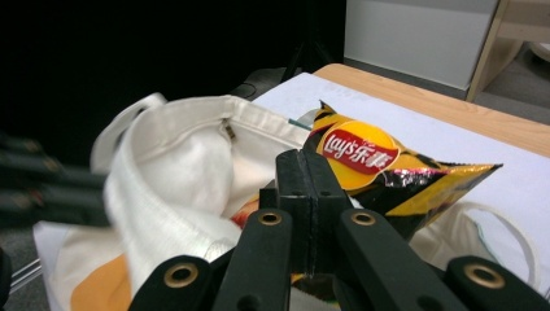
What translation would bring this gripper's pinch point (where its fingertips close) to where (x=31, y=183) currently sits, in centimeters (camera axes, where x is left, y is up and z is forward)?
(15.3, -1.0, 5.4)

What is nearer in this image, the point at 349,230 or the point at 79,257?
the point at 349,230

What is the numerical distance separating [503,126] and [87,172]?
0.495 m

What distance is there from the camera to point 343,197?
79 mm

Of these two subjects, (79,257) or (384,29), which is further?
(384,29)

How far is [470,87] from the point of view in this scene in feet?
4.310

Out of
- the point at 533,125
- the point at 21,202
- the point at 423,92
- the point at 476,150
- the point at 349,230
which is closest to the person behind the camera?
the point at 349,230

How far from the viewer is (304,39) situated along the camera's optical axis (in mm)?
1480

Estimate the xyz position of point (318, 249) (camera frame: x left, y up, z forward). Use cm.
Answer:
(-1.2, -2.7, 7.9)

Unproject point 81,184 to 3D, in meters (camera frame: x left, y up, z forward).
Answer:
(0.113, -0.017, 0.163)

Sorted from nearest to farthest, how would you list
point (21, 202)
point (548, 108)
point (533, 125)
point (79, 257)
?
point (21, 202), point (79, 257), point (533, 125), point (548, 108)

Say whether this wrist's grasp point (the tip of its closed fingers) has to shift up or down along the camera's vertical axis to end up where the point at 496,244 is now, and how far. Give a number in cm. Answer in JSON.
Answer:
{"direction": "down", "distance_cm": 7.6}

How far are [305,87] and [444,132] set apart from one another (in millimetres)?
242

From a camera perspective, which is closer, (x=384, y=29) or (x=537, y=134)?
(x=537, y=134)

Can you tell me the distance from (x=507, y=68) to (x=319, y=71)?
1.532m

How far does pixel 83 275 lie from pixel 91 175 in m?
0.168

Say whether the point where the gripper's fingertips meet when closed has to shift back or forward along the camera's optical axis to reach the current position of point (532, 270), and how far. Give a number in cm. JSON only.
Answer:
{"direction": "forward", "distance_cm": 12.8}

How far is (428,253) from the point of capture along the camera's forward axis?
0.247 meters

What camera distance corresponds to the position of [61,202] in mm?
148

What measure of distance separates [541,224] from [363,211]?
12.05 inches

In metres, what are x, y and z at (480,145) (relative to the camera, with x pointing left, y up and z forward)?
(-0.260, 0.012, 0.352)

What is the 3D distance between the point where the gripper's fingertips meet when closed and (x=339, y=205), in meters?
0.036

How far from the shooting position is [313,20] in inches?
55.16

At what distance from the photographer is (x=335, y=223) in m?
0.078

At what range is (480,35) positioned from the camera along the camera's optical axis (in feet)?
3.837

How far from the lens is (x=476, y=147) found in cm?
35.2

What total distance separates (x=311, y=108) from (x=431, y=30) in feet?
3.811
